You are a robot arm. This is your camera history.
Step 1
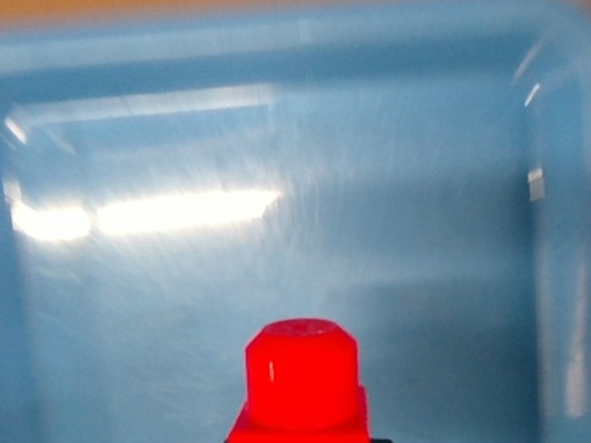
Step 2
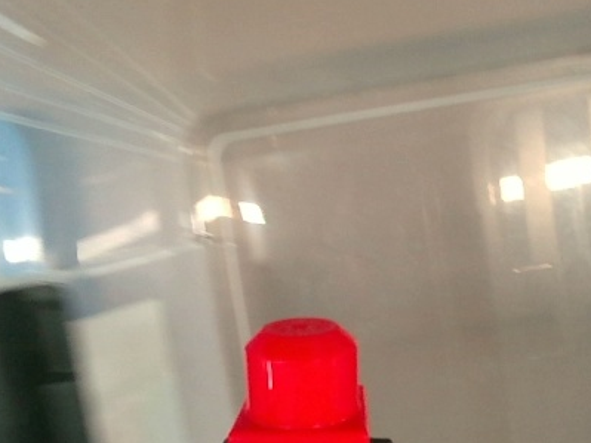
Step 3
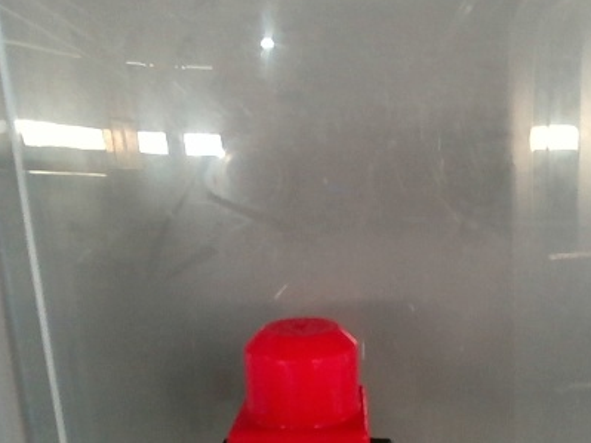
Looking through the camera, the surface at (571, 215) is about 15.0 centimeters away.
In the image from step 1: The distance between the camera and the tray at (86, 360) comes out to 24.5 centimeters.
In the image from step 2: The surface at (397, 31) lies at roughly 28.2 centimeters from the camera.
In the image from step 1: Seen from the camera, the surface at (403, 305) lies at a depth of 23.3 centimeters.
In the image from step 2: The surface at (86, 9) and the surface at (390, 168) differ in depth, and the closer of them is the surface at (86, 9).
